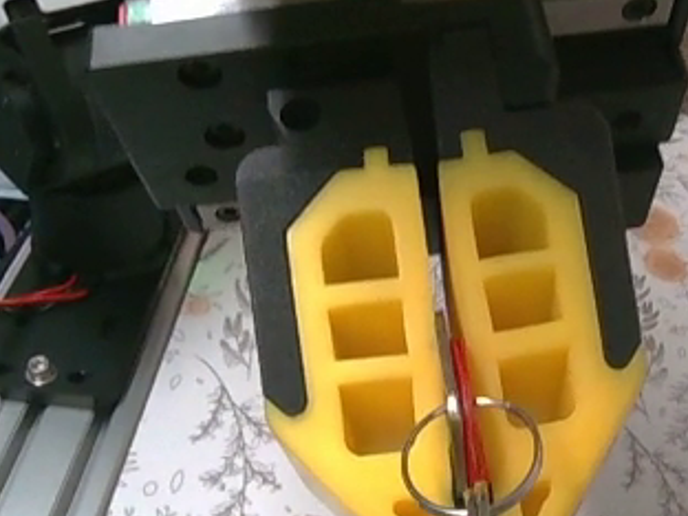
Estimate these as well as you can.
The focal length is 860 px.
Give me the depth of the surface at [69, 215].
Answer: Its depth is about 0.424 m.
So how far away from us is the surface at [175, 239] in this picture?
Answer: About 0.488 m from the camera.
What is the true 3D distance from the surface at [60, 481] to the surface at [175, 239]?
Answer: Somewhere around 0.149 m.
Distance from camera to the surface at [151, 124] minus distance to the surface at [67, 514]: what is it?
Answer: I'd say -0.231 m.
